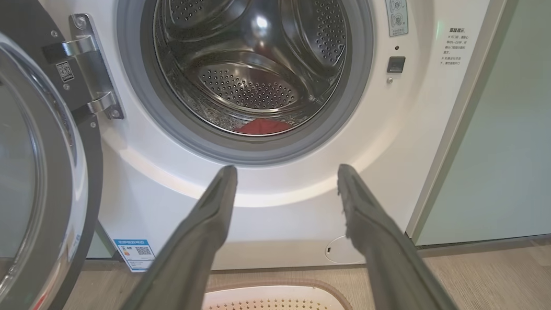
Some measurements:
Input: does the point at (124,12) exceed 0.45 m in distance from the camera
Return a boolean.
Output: false
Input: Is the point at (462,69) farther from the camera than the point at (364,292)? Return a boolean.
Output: false
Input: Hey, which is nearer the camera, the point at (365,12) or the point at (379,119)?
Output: the point at (365,12)
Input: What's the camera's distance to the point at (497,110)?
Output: 0.367 m
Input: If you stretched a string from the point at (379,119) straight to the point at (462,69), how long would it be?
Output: 0.129 m
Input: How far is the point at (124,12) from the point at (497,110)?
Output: 0.542 m
